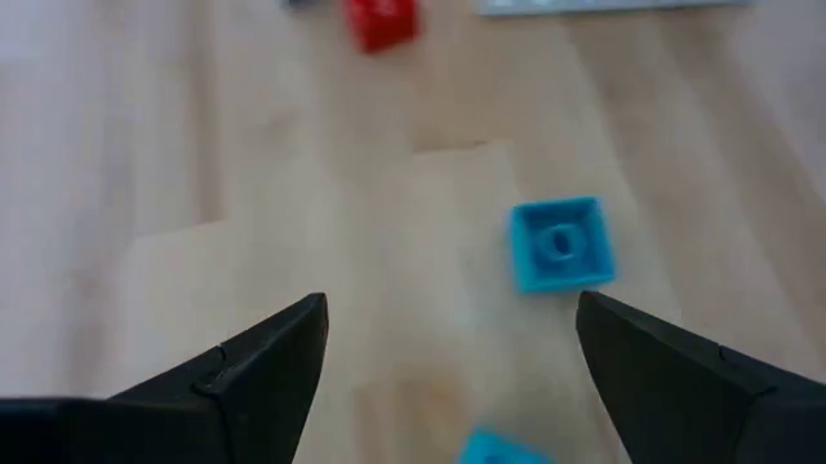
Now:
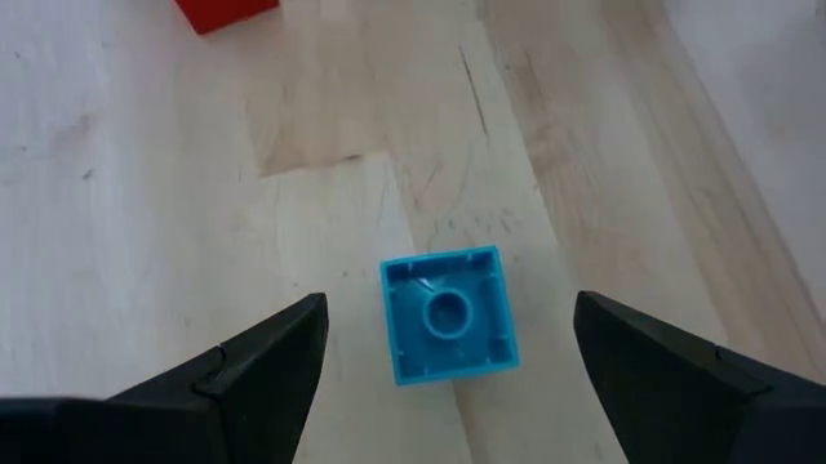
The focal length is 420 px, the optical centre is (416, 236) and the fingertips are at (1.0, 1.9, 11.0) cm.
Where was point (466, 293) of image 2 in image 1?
[574, 229]
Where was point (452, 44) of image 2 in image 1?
[551, 62]
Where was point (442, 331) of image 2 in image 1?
[557, 254]
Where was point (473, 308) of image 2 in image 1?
[580, 239]
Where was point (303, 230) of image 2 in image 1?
[446, 190]
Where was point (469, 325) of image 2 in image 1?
[577, 250]
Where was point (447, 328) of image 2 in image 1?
[561, 251]
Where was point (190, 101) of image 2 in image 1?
[360, 100]
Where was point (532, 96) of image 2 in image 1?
[613, 99]
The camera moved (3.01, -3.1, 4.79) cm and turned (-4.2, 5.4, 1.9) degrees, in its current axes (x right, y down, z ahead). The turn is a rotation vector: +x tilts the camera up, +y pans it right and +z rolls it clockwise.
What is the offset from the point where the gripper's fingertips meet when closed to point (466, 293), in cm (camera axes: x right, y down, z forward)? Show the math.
Same point in image 1: (574, 229)
Lens distortion: small
With the camera's turn undone = (574, 229) rotated by (4.2, -5.4, -1.9) degrees = (530, 194)
Parallax in y = 194 - 293 = -99 px
Pixels from centre = 194 - 236 = -42 px
Depth = (focal length * move down - pixels from centre * move ahead) / parallax = (420 * (-3.1) - (-42) * 4.79) / (-99) = (-1302 - (-201.18)) / (-99) = -1100.82 / (-99) = 11.1 cm
Right of the camera = (x - centre x) * depth / focal length = (466 - 416) * 11.1 / 420 = 1.3 cm
Down from the camera = (y - centre y) * depth / focal length = (293 - 236) * 11.1 / 420 = 1.5 cm
From the fingertips = (right, down, depth) - fingertips = (1.3, 1.5, 11.1) - (1.0, 1.9, 11.0) = (0.3, -0.4, 0.1) cm
Between the fingers? yes
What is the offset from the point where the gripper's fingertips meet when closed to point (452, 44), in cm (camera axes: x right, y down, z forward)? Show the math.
Same point in image 1: (551, 62)
Lens distortion: small
With the camera's turn undone = (551, 62) rotated by (4.2, -5.4, -1.9) degrees = (506, 26)
Parallax in x = 506 - 452 = 54 px
Pixels from centre = 506 - 416 = 90 px
Depth = (focal length * move right - pixels from centre * move ahead) / parallax = (420 * 3.01 - 90 * 4.79) / 54 = (1264.2 - 431.1) / 54 = 833.1 / 54 = 15.4 cm
Right of the camera = (x - centre x) * depth / focal length = (452 - 416) * 15.4 / 420 = 1.3 cm
Down from the camera = (y - centre y) * depth / focal length = (44 - 236) * 15.4 / 420 = -7.0 cm
From the fingertips = (right, down, depth) - fingertips = (1.3, -7.0, 15.4) - (1.0, 1.9, 11.0) = (0.3, -8.9, 4.4) cm
Between the fingers? no
